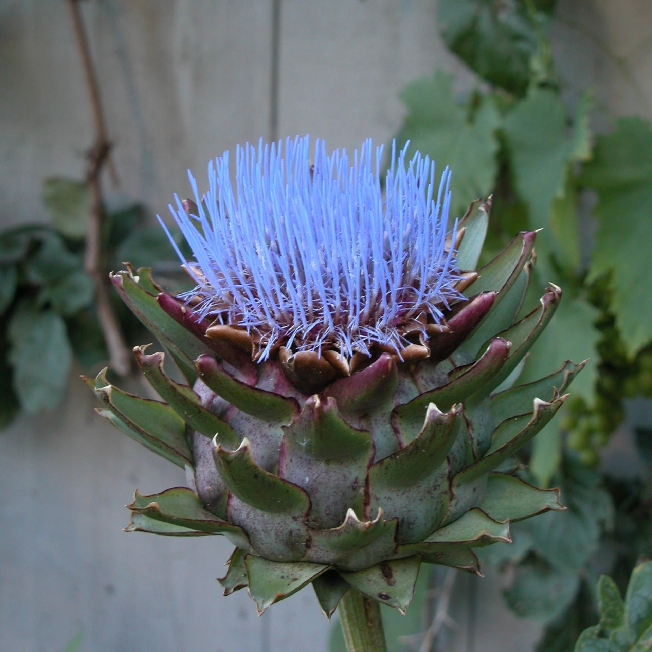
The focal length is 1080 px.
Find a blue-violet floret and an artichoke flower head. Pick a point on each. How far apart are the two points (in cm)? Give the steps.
Blue-violet floret: pixel (321, 246), depth ≈ 26.9 cm
Artichoke flower head: pixel (340, 376), depth ≈ 25.6 cm
Difference across the image ≈ 3.2 cm
Depth difference = 26.9 - 25.6 = 1.3 cm
Total distance = sqrt(difference across the image^2 + depth difference^2) = sqrt(3.2^2 + 1.3^2) = 3.5 cm
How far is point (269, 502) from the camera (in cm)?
25.0
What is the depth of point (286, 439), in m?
0.254
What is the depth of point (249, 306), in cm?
27.1
